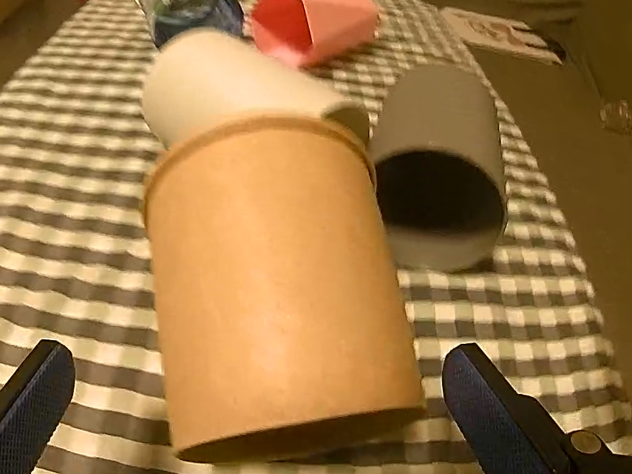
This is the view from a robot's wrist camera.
Question: Reading the image line by line, starting at the top like a page of text, which of the brown paper cup at (283, 326) or the white cup at (205, 79) comes later?
Answer: the brown paper cup

Question: Suppose the white cup at (205, 79) gets nudged to the left in the picture; would it end up more centred?
Answer: no

Question: Would panning the wrist camera slightly right bring the white cup at (205, 79) nearer the image centre?
Answer: no

